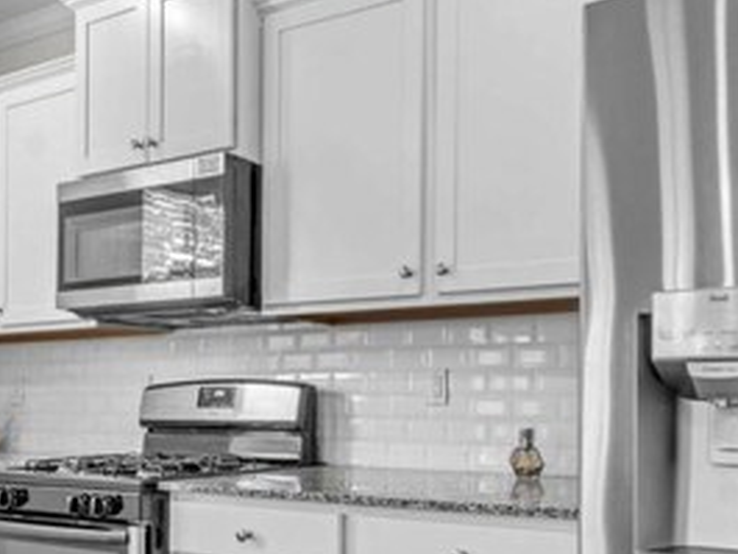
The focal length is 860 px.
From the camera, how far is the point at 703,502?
1.13m

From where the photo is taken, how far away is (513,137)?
7.04 feet

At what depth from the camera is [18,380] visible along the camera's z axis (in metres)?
3.98

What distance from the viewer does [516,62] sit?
85.2 inches

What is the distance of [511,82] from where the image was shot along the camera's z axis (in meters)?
2.17

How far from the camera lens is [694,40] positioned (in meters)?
1.19

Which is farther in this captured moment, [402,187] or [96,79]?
[96,79]

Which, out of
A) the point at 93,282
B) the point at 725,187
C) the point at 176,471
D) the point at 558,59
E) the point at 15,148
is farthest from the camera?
the point at 15,148

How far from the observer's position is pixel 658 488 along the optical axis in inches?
45.8

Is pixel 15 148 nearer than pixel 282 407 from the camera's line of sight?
No

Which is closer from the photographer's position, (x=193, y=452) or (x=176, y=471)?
(x=176, y=471)

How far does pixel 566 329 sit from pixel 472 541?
79 cm

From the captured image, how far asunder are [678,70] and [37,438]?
3.33 m

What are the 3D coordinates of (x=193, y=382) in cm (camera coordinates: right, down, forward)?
(-57, 38, 315)

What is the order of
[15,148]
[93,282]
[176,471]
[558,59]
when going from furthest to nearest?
[15,148]
[93,282]
[176,471]
[558,59]

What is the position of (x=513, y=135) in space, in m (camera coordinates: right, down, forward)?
(0.36, -0.35, 2.15)

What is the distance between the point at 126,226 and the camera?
291 cm

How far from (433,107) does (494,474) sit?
101 centimetres

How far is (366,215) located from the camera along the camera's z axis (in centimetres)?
243

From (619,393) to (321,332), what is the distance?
1.80 metres

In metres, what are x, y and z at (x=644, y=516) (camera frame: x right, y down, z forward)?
(0.39, 0.34, 1.15)

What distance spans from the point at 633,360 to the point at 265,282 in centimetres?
160

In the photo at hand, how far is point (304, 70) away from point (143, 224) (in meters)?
0.69
